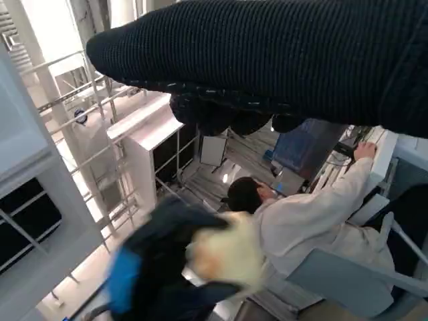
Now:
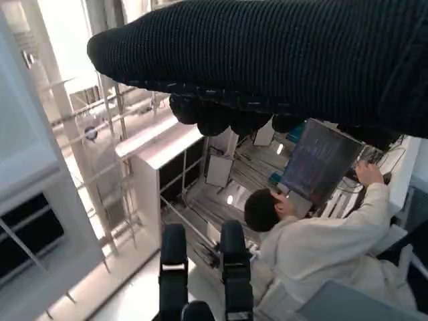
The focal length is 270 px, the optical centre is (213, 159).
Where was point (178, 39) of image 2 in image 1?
on the gripper
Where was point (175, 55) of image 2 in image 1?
on the gripper
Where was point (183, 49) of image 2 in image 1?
on the gripper
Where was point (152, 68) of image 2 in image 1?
on the gripper
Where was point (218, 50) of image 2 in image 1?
on the gripper
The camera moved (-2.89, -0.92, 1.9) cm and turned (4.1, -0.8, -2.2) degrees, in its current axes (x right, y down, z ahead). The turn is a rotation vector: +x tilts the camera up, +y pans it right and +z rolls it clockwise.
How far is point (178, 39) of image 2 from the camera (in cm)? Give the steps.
Match in image 1: it moves with the camera, so can't triangulate
Depth ≈ 7.0 cm
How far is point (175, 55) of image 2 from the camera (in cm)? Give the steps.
Match in image 1: it moves with the camera, so can't triangulate
Depth ≈ 7.2 cm
